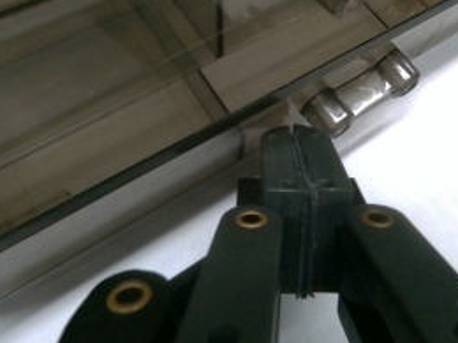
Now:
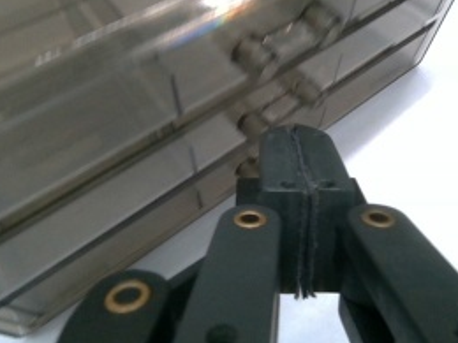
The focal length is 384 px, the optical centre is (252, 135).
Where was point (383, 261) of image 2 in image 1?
on the gripper
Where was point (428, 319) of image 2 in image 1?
on the gripper
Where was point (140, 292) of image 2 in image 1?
on the gripper
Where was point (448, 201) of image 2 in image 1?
out of view
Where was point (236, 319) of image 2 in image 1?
on the gripper
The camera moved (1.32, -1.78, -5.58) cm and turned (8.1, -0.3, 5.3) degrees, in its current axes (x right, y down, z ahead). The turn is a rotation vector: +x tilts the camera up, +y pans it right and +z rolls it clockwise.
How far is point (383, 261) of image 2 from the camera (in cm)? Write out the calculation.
Same point in image 1: it moves with the camera, so can't triangulate
Estimated depth: about 5.9 cm
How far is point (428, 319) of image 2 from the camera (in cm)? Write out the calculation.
Same point in image 1: it moves with the camera, so can't triangulate
Estimated depth: about 4.9 cm
